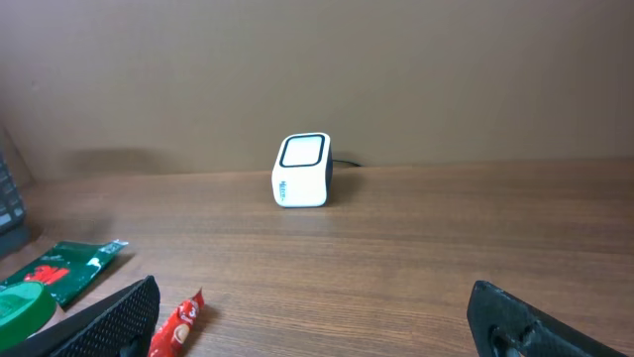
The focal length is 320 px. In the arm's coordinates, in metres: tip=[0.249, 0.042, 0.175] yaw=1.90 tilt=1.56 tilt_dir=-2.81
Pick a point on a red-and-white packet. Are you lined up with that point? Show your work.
Red-and-white packet: at (168, 338)
Spot straight below the gripper: below the picture
Error right in the picture ≈ -0.164 m
Error up in the picture ≈ 0.135 m
Picture right, in the arm's axes = (cos(yaw), sin(yaw)) = (cos(1.90), sin(1.90)) = (-0.323, 0.946)
Picture up, in the arm's axes = (-sin(yaw), cos(yaw)) = (-0.946, -0.323)
Move = error right * picture right + error up * picture up = -0.164 * (-0.323, 0.946) + 0.135 * (-0.946, -0.323) = (-0.075, -0.199) m
Target = tip + move = (0.249, 0.042) + (-0.075, -0.199) = (0.174, -0.157) m
Distance to move = sqrt((-0.075)^2 + (-0.199)^2) = 0.213 m
Lined up (within 0.02 m)? 0.213 >= 0.02, so no
